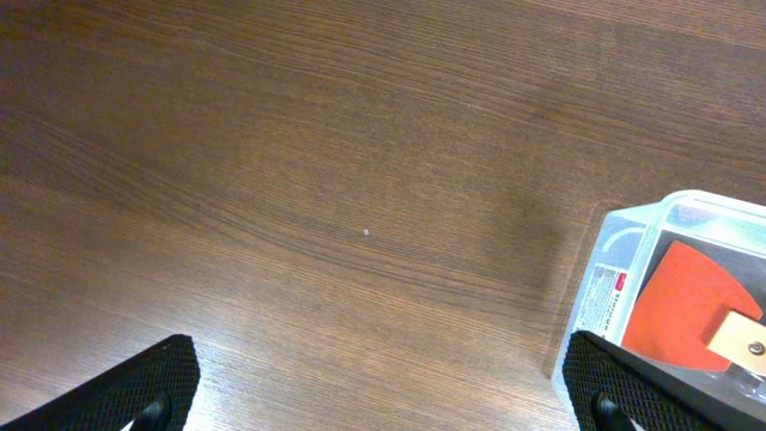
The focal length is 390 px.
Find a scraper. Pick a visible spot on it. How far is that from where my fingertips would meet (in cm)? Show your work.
Where the fingertips would meet: pixel (380, 354), depth: about 9.5 cm
Scraper: pixel (684, 299), depth: about 30.6 cm
Forward = object depth - fingertip depth = 30.6 - 9.5 = 21.1 cm
Right of the fingertips: about 23.9 cm
Down from the fingertips: about 3.3 cm
Total distance = sqrt(forward^2 + right^2 + down^2) = sqrt(21.1^2 + 23.9^2 + 3.3^2) = 32.1 cm
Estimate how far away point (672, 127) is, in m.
0.33
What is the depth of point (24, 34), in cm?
39.8
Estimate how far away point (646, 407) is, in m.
0.07
